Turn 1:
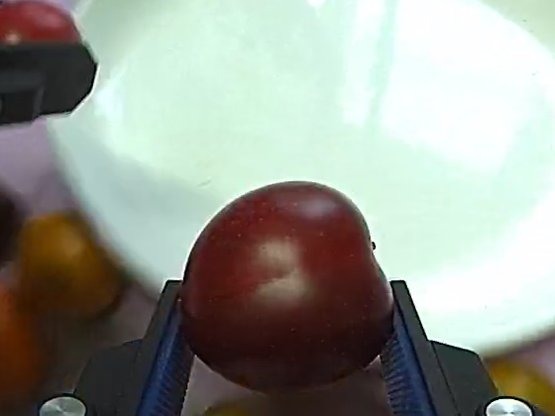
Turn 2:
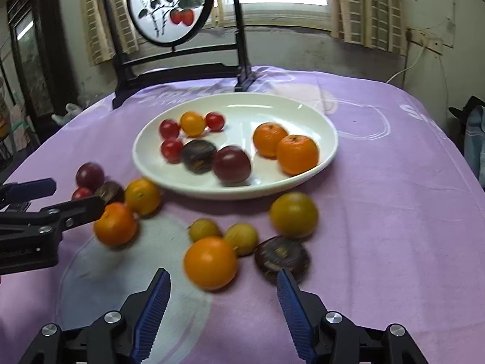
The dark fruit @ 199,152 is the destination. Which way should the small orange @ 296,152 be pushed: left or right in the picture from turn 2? left
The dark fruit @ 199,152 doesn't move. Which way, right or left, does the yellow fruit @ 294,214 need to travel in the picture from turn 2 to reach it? left
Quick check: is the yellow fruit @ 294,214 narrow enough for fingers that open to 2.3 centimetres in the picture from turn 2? no
